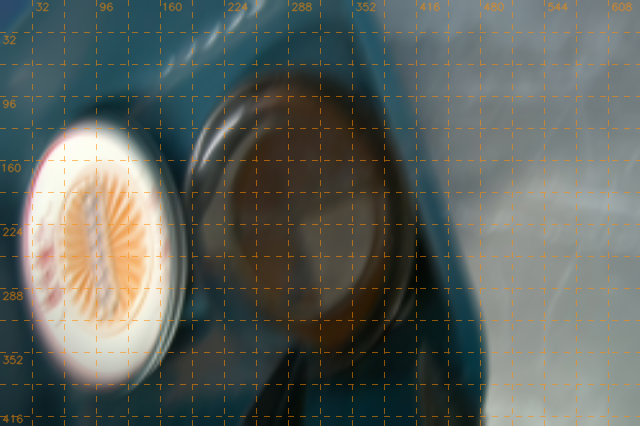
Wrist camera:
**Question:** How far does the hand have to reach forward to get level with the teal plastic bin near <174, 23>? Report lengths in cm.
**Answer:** In the pointing direction, the distance still to close between the jaws and the teal plastic bin near <174, 23> is 14.8 centimeters.

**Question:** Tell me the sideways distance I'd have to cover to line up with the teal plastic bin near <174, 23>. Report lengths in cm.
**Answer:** The sideways correction needed to align the end effector with the teal plastic bin near <174, 23> is 11.2 centimeters left.

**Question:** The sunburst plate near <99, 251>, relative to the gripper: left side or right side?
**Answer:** From the hand's current position, the sunburst plate near <99, 251> is to the left.

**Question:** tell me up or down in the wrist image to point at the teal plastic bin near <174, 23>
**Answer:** To point straight at the teal plastic bin near <174, 23>, the robot's hand shifts in its camera picture up.

